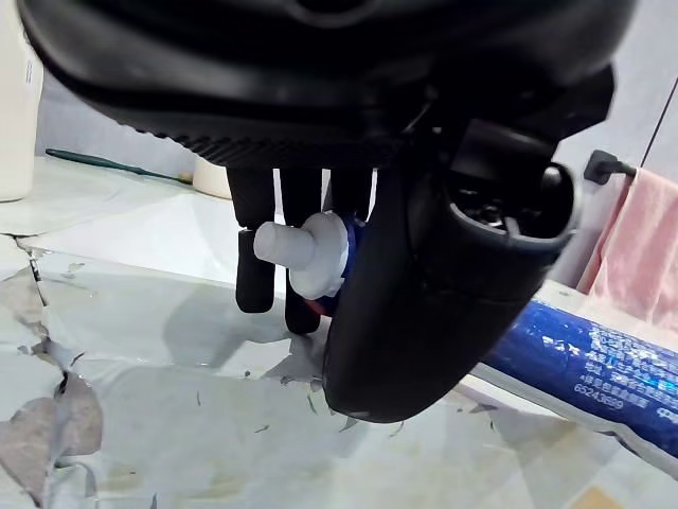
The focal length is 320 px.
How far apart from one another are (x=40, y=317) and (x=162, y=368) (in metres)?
0.05

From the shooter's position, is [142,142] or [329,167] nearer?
[329,167]

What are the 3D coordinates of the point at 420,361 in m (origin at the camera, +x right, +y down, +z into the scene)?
(0.013, 0.019, 0.065)

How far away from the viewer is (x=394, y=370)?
0.07m

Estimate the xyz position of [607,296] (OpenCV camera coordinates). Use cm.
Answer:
(55.5, 5.8, 70.6)

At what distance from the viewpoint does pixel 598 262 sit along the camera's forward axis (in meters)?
0.67

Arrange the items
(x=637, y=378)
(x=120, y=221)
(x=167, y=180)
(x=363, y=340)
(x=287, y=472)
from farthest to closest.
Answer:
(x=167, y=180)
(x=120, y=221)
(x=287, y=472)
(x=637, y=378)
(x=363, y=340)

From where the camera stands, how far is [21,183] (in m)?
0.20

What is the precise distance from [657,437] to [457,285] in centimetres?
9.2

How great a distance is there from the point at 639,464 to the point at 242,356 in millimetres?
186

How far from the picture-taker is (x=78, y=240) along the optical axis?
0.626ft

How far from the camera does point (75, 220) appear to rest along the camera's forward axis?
0.22 metres

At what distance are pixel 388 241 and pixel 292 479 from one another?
106mm

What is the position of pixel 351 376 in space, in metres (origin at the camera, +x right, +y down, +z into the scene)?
(-0.001, 0.025, 0.075)

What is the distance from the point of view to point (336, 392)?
0.08 metres

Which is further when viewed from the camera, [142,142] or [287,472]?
[142,142]

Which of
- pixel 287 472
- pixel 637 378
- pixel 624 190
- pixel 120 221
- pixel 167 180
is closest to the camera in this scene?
pixel 637 378

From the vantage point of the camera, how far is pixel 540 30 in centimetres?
3.8

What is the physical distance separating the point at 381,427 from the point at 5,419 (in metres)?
0.12

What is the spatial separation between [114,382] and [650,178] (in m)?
0.88

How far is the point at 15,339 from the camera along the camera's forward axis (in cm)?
9.6

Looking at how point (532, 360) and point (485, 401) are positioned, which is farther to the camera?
point (485, 401)

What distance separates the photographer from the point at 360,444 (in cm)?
11.8
